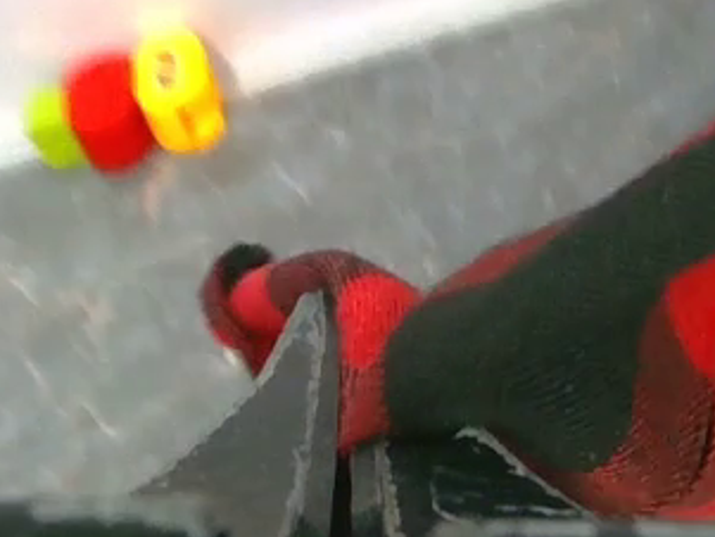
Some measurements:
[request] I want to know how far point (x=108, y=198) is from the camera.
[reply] 545 mm
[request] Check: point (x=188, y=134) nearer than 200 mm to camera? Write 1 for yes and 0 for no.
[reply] 0
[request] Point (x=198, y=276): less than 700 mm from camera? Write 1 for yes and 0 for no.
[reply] 1
